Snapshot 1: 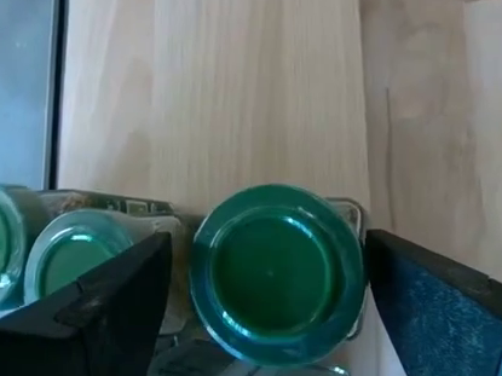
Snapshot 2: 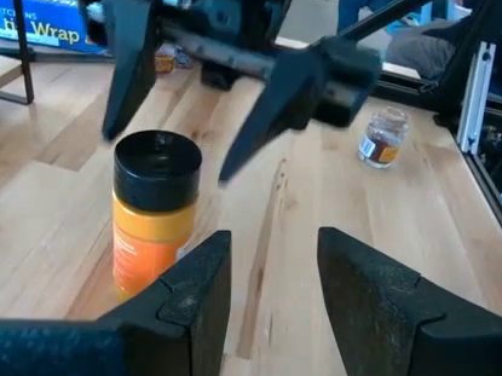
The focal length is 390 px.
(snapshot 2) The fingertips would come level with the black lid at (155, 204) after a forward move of 7.6 centimetres.
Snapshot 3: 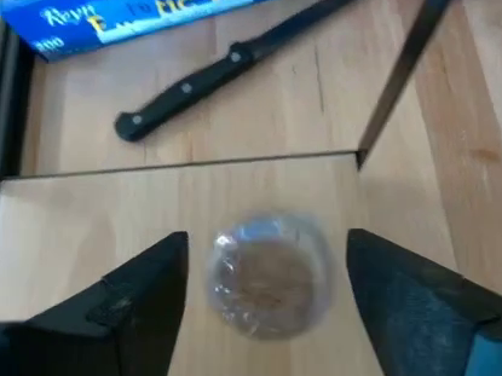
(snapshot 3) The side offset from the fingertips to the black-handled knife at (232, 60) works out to 1.2 centimetres left.
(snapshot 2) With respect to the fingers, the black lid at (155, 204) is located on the left.
